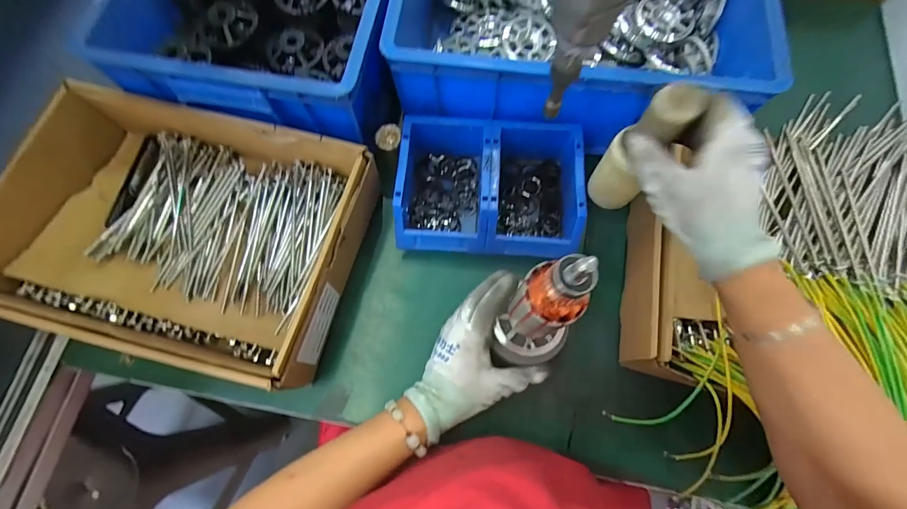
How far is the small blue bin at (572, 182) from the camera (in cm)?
47.6
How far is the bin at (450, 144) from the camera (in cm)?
47.9
